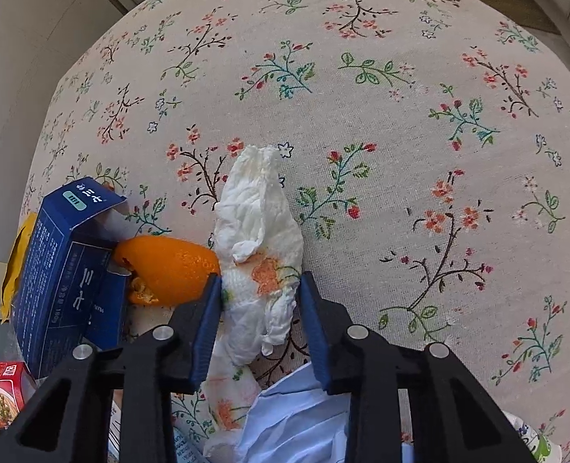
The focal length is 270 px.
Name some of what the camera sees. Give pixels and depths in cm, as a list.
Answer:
- crumpled tissue [262, 231]: 10.8 cm

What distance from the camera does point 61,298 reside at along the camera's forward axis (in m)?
0.113

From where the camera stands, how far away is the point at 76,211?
4.68 inches

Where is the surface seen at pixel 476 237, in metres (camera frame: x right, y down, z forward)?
(0.092, 0.005, 0.108)

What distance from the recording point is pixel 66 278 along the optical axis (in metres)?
0.113

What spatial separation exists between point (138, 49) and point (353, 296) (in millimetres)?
269

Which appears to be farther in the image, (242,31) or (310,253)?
(242,31)

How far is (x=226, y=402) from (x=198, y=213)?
4.01 inches

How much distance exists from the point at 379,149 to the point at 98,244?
0.527 feet

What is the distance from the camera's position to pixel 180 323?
0.085 m

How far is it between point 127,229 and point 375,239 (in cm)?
15.5

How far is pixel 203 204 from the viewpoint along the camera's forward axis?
5.95 inches

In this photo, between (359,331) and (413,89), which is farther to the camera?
(413,89)

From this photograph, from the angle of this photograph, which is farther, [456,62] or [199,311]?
[456,62]

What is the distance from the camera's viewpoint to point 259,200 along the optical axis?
111mm

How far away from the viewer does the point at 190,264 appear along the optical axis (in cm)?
12.6

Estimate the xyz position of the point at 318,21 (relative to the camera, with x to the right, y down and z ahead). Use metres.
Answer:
(0.027, -0.142, 0.147)

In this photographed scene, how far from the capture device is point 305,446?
0.077 metres
